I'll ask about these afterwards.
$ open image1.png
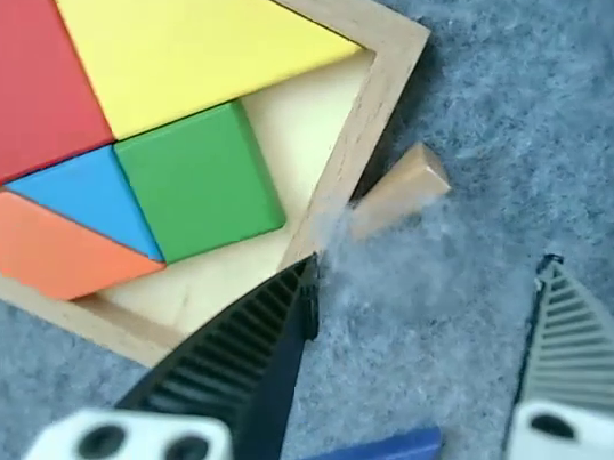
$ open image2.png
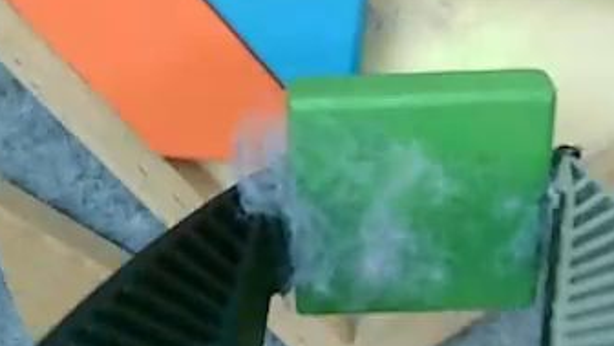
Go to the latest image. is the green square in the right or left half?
Right
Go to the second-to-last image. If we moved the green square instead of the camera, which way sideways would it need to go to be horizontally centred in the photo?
Right
